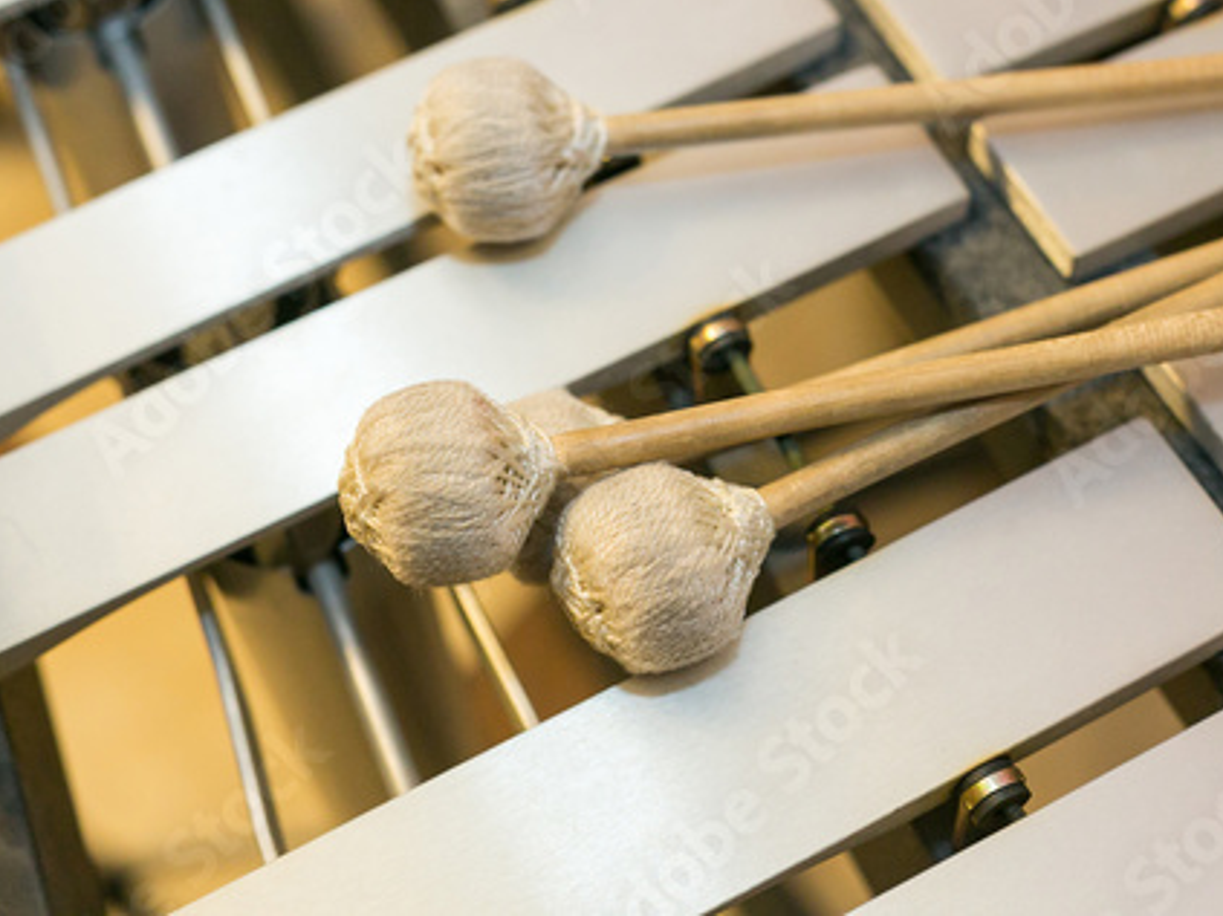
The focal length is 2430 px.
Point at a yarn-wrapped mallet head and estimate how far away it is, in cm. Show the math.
Position in the image: (446, 484)
Edge pixels: (339, 495), (559, 469)
Size in pixels = √((559 - 339)² + (495 - 469)²) = 222 px
Physical size ≈ 3.5 cm
Distance = focal length × physical size / size in pixels = 2430 × 3.5 / 222 = 38.3 cm
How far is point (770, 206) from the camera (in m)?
0.45
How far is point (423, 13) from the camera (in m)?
0.54
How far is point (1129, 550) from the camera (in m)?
0.41
